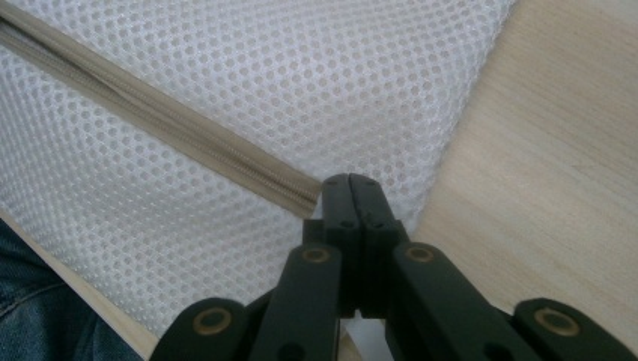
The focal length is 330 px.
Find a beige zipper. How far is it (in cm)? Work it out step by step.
Position in the image: (197, 137)
Endpoints: (143, 128), (163, 94)
Apparent size = √((163 - 143)² + (128 - 94)²) = 39 px
Physical size ≈ 1.4 cm
Distance = focal length · physical size / apparent size = 330 · 1.4 / 39 = 11.8 cm
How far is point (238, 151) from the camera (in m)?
0.116
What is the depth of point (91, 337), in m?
0.203
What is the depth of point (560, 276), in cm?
10.2
